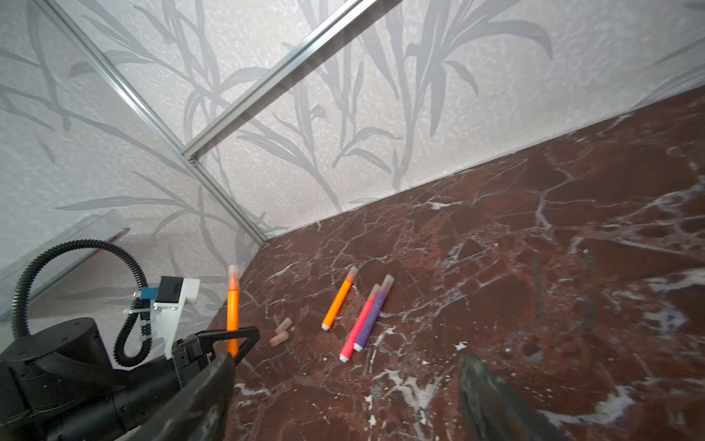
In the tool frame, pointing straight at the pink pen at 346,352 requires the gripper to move down.
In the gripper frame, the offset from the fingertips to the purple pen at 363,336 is 3.6 centimetres to the right, 24.3 centimetres down and 21.6 centimetres forward.
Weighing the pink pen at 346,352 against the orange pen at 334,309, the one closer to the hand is the pink pen.
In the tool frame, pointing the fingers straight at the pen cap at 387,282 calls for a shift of 8.5 centimetres to the right and 20.6 centimetres down.
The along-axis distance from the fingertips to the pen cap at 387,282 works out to 29.3 centimetres.
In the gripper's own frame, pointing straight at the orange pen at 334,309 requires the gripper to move down.
